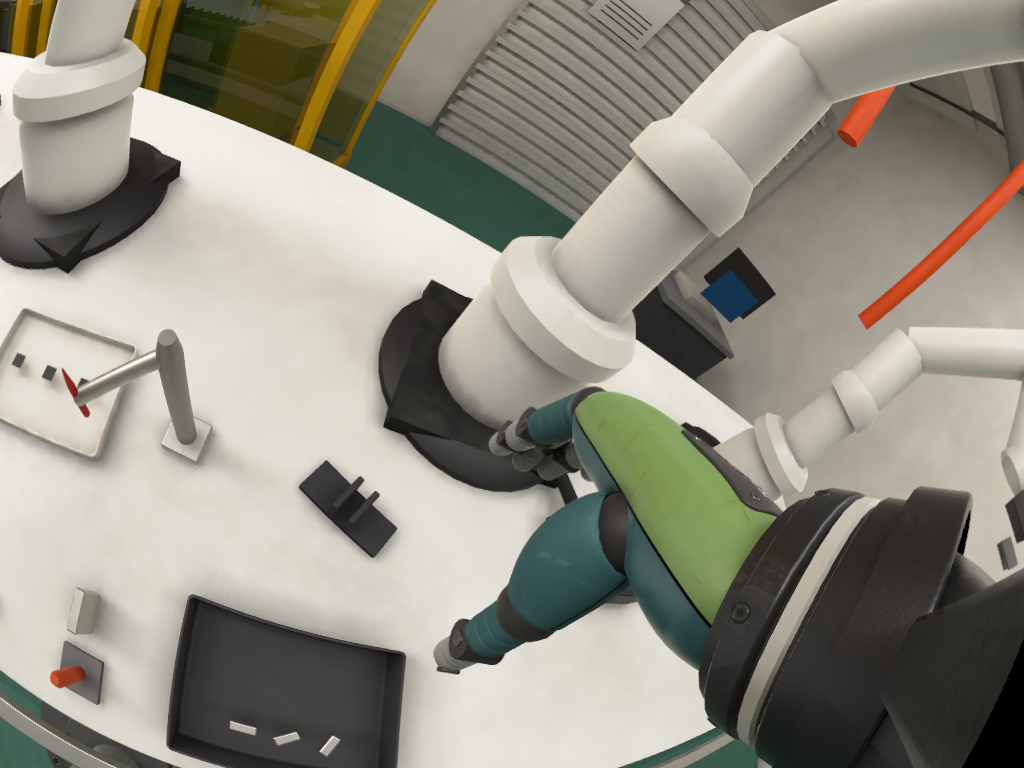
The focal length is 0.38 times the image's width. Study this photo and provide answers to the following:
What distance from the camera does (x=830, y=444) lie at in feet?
2.351

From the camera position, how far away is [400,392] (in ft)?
1.699

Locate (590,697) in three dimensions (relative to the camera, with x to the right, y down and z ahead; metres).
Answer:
(0.117, 0.467, 0.449)

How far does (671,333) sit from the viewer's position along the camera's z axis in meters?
2.239

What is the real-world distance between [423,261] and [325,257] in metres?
0.208

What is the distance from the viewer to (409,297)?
67.4 centimetres

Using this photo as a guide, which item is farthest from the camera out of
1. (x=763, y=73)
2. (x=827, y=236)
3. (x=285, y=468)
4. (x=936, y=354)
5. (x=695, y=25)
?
(x=827, y=236)

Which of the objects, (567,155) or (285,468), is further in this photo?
(567,155)

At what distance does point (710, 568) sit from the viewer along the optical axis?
6.4 cm

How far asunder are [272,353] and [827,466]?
10.015 feet

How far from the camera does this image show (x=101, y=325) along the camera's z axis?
0.306 metres

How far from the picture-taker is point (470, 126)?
9.952 feet

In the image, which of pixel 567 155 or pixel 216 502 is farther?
pixel 567 155

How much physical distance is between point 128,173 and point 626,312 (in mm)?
843

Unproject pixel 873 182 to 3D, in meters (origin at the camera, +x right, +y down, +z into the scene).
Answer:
(3.287, -1.832, 2.159)

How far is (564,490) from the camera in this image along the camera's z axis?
59.9 cm

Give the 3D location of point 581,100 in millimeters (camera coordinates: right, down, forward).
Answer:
(608, -2481, 2795)

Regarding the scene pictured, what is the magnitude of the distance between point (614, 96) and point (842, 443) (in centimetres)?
328.6

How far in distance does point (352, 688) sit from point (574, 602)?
387mm

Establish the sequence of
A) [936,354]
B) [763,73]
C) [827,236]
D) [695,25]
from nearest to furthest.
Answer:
1. [763,73]
2. [936,354]
3. [695,25]
4. [827,236]

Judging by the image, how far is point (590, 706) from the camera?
0.440 meters

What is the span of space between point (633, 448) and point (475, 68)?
367.9cm

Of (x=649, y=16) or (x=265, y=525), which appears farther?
(x=649, y=16)
